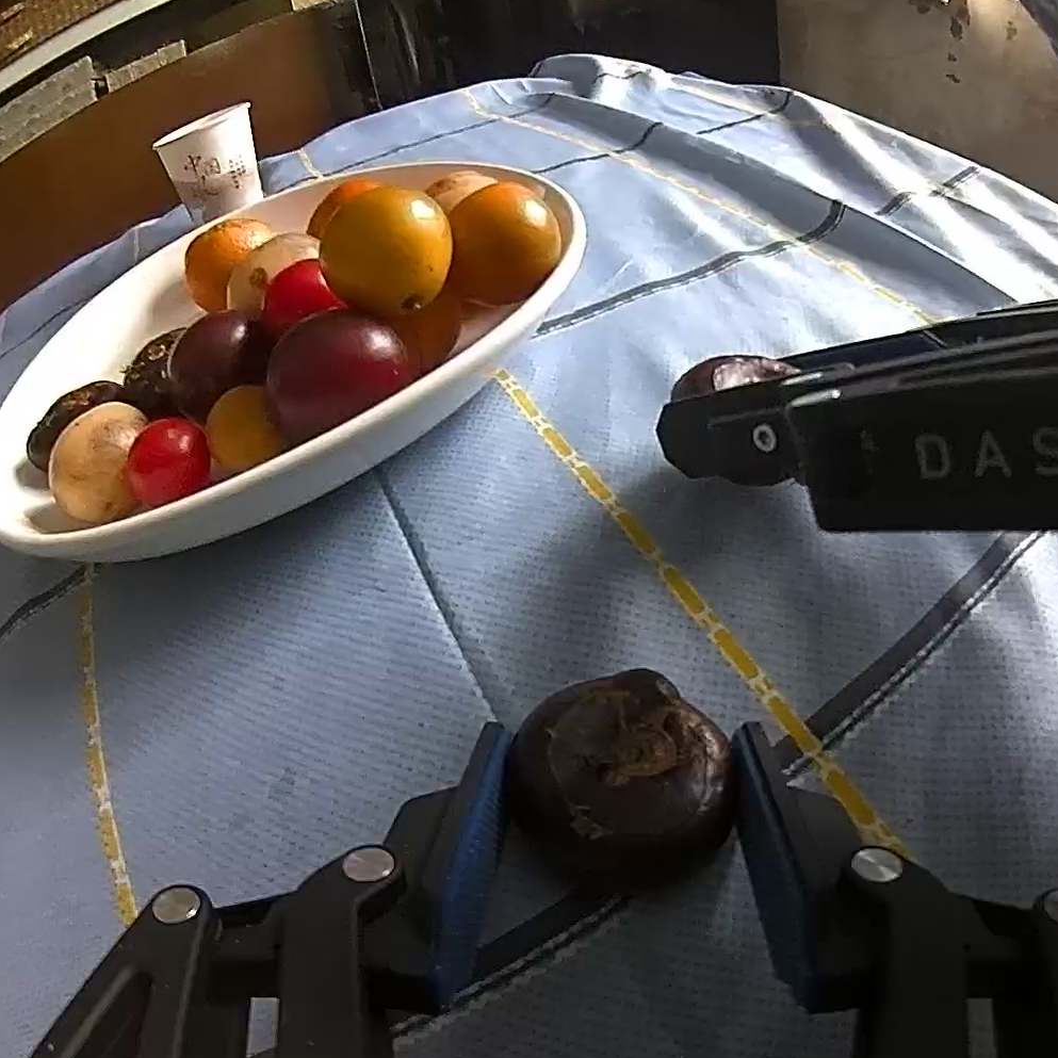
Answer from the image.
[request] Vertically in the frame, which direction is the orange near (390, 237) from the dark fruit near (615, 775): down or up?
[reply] Up.
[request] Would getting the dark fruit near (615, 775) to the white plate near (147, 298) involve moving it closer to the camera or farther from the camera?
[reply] Farther.
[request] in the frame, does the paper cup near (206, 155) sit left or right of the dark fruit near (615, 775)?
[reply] Left.
